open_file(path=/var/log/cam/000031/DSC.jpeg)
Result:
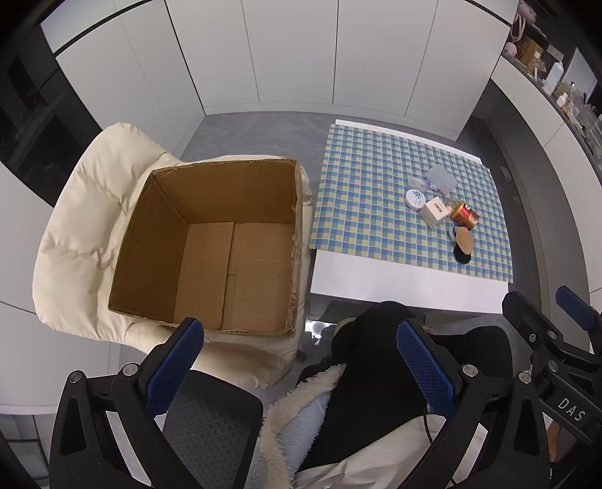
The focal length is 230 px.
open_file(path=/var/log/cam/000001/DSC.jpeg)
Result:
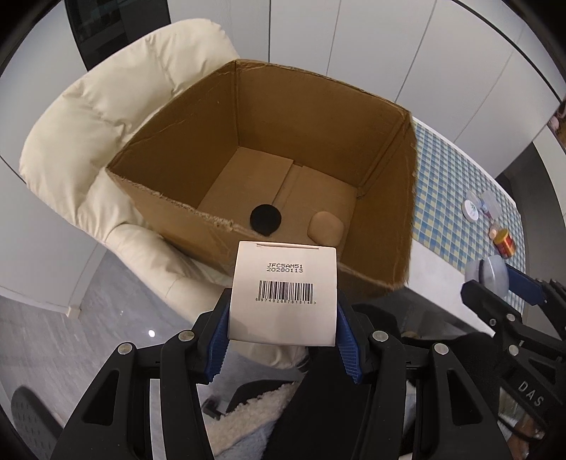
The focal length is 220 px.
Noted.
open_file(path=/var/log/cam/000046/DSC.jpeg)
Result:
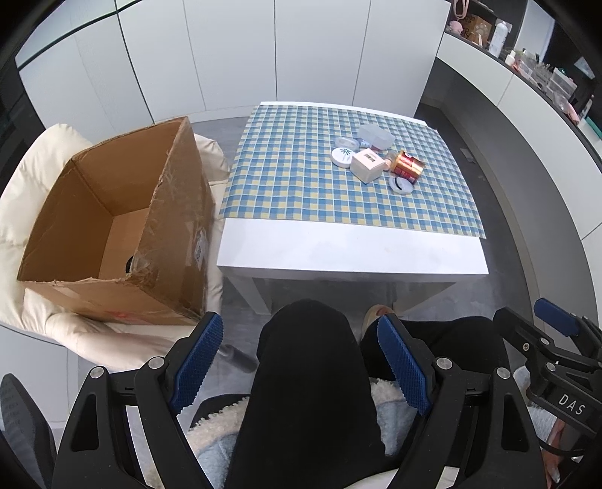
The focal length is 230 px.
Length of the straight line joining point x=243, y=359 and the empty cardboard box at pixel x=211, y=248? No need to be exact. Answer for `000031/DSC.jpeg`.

Approximately 28 centimeters.

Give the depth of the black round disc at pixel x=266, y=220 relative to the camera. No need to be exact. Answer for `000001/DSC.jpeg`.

About 37 centimeters from the camera.

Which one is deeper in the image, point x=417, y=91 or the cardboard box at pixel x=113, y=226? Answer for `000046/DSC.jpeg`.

Point x=417, y=91 is more distant.

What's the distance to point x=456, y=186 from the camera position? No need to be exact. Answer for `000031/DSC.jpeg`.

Point x=456, y=186 sits about 54 centimeters away.

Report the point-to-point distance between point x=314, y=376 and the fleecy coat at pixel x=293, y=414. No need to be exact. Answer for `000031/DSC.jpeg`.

Roughly 8 centimeters in a straight line.

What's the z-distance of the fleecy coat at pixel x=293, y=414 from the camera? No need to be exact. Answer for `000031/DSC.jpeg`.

Approximately 32 centimeters.

